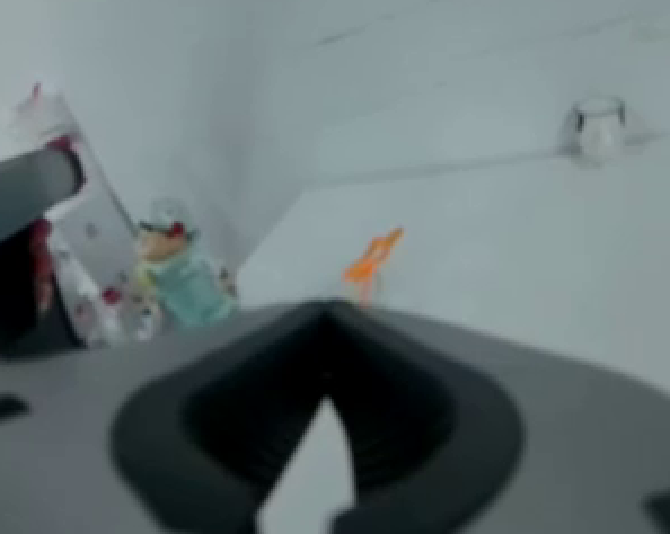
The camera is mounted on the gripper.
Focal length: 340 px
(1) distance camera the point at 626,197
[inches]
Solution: 15in.
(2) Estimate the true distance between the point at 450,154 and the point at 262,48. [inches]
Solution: 17in.
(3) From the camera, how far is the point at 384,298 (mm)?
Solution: 434mm.
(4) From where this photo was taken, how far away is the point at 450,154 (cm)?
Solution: 58cm.
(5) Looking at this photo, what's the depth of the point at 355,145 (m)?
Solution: 0.64m.
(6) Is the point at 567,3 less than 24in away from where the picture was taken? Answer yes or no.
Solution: Yes.
